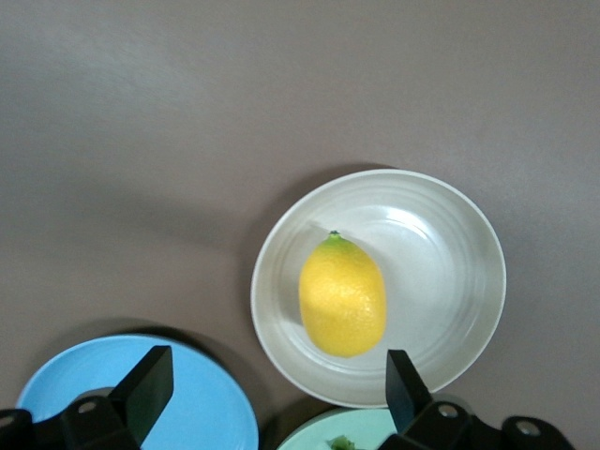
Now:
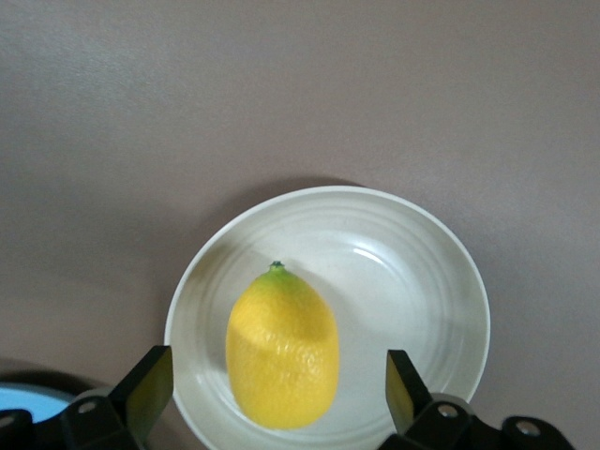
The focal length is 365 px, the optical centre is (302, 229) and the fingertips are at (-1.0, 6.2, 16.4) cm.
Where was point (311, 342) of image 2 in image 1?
[365, 287]
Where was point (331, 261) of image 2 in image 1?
[374, 229]
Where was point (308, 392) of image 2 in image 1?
[366, 324]
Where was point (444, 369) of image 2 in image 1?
[470, 314]
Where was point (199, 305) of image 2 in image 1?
[272, 270]
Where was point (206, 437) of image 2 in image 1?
[285, 370]
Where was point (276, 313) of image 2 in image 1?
[338, 267]
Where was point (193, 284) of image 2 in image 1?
[268, 254]
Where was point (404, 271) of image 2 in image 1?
[434, 235]
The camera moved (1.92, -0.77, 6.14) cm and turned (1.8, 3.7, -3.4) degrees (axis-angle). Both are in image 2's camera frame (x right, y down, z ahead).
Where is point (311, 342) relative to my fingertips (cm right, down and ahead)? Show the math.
In image 1: (365, 287)
Lens distortion: small
Corrected for the turn = (365, 287) rotated by (-1.8, -3.7, 3.4) degrees = (337, 301)
Parallax in y = 301 - 342 = -41 px
Pixels from centre = 301 - 229 = 72 px
Depth = (focal length × move down - pixels from centre × move ahead) / parallax = (365 × (-0.77) - 72 × 6.14) / (-41) = (-281.05 - 442.08) / (-41) = -723.13 / (-41) = 17.6 cm
Right of the camera = (x - centre x) × depth / focal length = (311 - 302) × 17.6 / 365 = 0.4 cm
Down from the camera = (y - centre y) × depth / focal length = (342 - 229) × 17.6 / 365 = 5.4 cm
Offset = (right, down, depth) - fingertips = (0.4, 5.4, 17.6) - (-1.0, 6.2, 16.4) = (1.4, -0.8, 1.2) cm
Between the fingers? maybe
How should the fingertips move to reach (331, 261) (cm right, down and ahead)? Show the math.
In image 1: (374, 229)
Lens distortion: small
Corrected for the turn = (374, 229) rotated by (-1.8, -3.7, 3.4) degrees = (349, 244)
Parallax in x = 349 - 331 = 18 px
Pixels from centre = 349 - 302 = 47 px
Depth = (focal length × move right - pixels from centre × move ahead) / parallax = (365 × 1.92 - 47 × 6.14) / 18 = (700.8 - 288.58) / 18 = 412.22 / 18 = 22.9 cm
Right of the camera = (x - centre x) × depth / focal length = (331 - 302) × 22.9 / 365 = 1.8 cm
Down from the camera = (y - centre y) × depth / focal length = (261 - 229) × 22.9 / 365 = 2.0 cm
Offset = (right, down, depth) - fingertips = (1.8, 2.0, 22.9) - (-1.0, 6.2, 16.4) = (2.8, -4.2, 6.5) cm
Between the fingers? no
